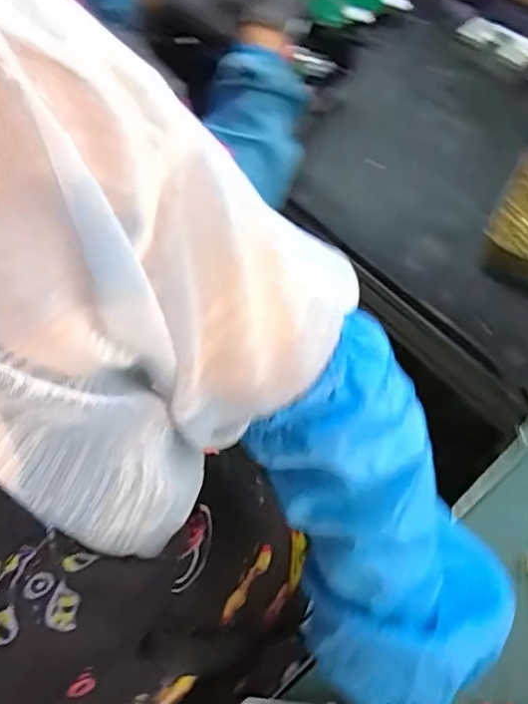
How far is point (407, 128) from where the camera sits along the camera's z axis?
2.744 feet

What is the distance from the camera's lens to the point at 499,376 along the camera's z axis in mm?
650

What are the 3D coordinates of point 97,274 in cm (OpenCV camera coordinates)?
(-5.5, -2.5, 20.1)

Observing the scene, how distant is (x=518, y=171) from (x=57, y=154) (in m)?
0.718

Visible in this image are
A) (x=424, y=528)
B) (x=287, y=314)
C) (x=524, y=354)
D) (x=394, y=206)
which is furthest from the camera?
(x=394, y=206)

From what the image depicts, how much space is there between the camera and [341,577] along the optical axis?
1.128 feet

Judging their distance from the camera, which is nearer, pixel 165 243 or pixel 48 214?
pixel 48 214

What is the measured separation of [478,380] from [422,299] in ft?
0.364

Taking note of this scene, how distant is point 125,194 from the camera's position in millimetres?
193

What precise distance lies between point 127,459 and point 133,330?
6.5 centimetres

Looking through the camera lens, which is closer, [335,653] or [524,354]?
[335,653]

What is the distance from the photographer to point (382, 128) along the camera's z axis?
84.0 centimetres

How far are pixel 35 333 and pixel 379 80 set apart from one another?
0.809 metres

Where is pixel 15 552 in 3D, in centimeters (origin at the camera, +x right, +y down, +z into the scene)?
(-8.6, 7.0, 21.0)

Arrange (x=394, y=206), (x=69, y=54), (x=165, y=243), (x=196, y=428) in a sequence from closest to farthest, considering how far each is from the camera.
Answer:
(x=69, y=54) < (x=165, y=243) < (x=196, y=428) < (x=394, y=206)

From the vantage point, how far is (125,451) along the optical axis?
255 millimetres

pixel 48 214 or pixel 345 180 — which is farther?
pixel 345 180

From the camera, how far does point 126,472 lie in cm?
25.7

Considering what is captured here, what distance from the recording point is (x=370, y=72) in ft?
2.885

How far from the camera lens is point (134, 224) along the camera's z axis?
0.200 meters

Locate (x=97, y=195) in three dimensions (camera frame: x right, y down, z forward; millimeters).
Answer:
(-50, -46, 183)

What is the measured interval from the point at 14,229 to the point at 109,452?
0.101 meters

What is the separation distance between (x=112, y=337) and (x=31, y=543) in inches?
3.06
